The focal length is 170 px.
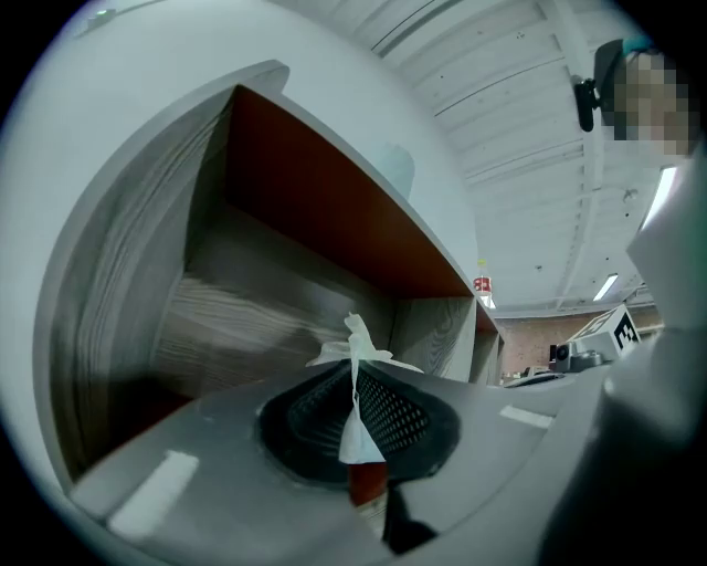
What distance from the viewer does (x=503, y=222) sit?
1675 mm

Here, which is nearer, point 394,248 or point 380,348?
point 394,248

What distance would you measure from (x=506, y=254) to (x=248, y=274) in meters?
3.27

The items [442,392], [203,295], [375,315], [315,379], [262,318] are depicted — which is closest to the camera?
[442,392]

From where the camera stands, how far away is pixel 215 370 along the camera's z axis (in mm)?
124

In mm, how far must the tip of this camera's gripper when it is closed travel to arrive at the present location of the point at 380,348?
171

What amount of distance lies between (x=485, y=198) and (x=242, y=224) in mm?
2311

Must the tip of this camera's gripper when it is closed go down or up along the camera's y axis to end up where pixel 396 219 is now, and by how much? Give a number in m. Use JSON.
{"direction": "up", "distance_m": 0.098}

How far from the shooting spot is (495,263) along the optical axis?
2455mm

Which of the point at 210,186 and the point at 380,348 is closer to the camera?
the point at 210,186

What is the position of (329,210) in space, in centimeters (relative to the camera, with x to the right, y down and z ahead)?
(-1.9, -5.6, 12.7)

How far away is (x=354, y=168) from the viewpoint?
0.09 meters

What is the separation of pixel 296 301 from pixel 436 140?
1.12 meters

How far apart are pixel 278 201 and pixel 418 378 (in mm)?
161

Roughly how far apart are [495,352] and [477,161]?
181.2 cm

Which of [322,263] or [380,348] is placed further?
[380,348]

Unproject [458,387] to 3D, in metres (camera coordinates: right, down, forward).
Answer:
(0.043, 0.044, 0.055)

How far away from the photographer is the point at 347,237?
6.20 inches

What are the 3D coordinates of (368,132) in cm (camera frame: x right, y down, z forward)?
(3.7, -35.4, 32.1)

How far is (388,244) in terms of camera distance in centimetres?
15.1

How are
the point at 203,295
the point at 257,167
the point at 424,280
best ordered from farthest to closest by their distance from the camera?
the point at 424,280
the point at 203,295
the point at 257,167

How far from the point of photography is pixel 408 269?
18.4cm

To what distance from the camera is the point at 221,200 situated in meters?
0.14

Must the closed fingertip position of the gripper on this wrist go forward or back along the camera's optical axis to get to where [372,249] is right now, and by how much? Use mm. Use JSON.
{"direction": "forward", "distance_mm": 56}

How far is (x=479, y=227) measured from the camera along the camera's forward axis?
191.6cm

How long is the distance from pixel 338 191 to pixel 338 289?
14.0 cm

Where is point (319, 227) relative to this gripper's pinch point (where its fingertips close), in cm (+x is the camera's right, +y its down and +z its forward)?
(-4.0, -10.4, 4.3)
